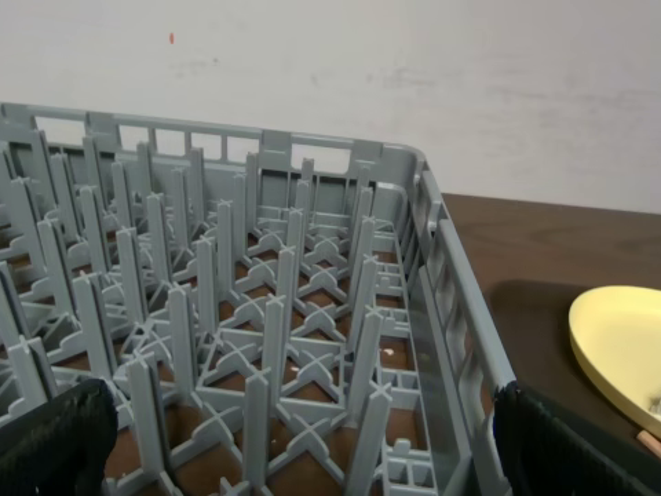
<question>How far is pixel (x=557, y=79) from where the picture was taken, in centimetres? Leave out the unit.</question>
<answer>55.5</answer>
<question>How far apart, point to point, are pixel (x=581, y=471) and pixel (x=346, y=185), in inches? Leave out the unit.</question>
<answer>16.7</answer>
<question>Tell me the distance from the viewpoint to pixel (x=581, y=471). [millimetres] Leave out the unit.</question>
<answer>69</answer>
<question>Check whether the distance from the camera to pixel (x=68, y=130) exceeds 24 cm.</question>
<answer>yes</answer>
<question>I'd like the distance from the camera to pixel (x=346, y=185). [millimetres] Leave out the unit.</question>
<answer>482</answer>
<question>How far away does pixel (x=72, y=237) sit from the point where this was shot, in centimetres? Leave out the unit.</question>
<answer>41.6</answer>
